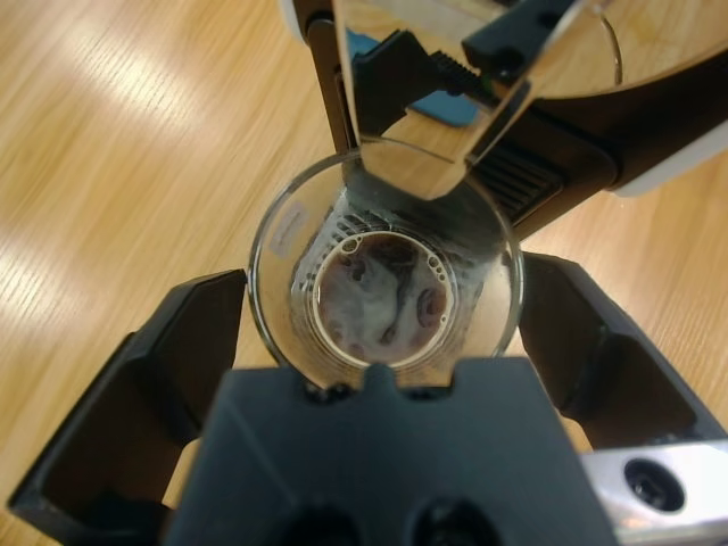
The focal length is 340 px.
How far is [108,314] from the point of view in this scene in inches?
7.73

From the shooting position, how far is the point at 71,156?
209mm

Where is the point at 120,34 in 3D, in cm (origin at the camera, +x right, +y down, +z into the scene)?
(-16.9, -17.5, 22.0)

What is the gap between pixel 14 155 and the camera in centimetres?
20.9

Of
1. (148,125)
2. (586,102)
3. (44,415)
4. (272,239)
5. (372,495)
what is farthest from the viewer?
(148,125)

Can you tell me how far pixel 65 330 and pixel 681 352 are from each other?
0.360m

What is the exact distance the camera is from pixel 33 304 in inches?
7.76

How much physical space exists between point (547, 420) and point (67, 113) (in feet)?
1.008

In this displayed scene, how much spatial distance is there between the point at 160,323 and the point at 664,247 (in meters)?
0.260

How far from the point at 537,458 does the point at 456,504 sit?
1.2 centimetres

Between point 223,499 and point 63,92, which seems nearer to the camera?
point 223,499

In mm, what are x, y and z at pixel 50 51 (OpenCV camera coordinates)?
(-219, -166, 218)

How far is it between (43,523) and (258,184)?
0.619ft

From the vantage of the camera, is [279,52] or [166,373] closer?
[166,373]

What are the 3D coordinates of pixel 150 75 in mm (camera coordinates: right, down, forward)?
(-143, -142, 216)

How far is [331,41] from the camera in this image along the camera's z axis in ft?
0.282

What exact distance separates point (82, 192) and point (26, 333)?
0.297ft

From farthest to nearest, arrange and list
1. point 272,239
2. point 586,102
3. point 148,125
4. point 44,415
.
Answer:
point 148,125 → point 44,415 → point 272,239 → point 586,102

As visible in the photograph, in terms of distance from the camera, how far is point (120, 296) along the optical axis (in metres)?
0.198

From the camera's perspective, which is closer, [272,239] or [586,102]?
[586,102]

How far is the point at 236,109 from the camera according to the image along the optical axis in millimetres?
213

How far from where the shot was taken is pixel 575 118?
7.3cm

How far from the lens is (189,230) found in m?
0.203
